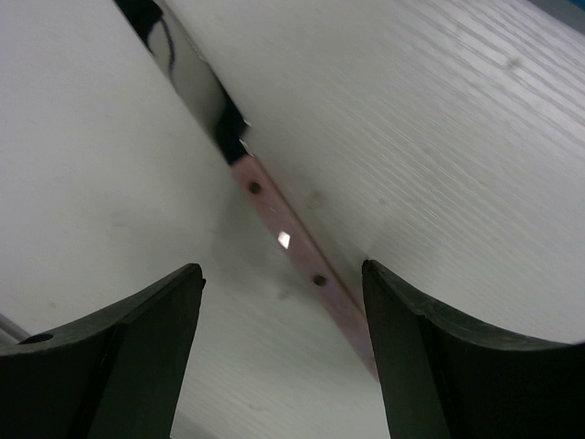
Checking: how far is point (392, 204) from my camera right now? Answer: 14.4 centimeters
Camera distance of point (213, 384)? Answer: 18.9 centimeters
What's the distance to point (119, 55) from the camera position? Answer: 14.7 centimeters
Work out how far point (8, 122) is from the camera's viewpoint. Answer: 16.8 centimeters
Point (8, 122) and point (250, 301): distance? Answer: 14.1 centimeters
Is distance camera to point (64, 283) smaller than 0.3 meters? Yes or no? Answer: Yes
